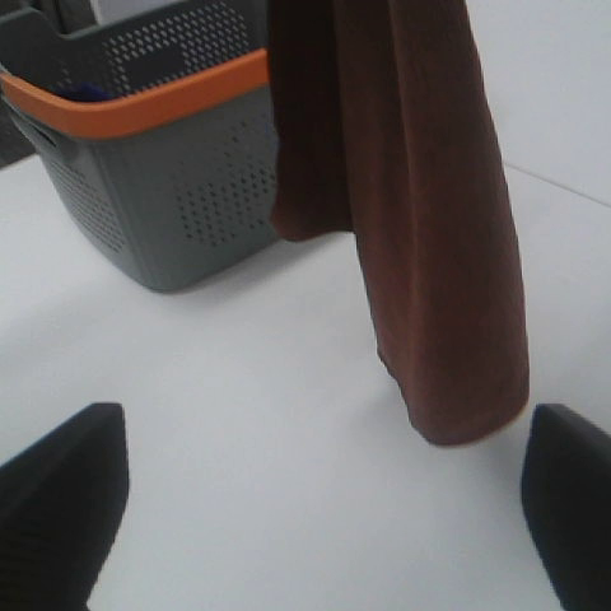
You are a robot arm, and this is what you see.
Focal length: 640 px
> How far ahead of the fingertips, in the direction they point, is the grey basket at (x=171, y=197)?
33.5cm in the pointing direction.
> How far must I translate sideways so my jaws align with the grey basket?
My estimate is 10.0cm left.
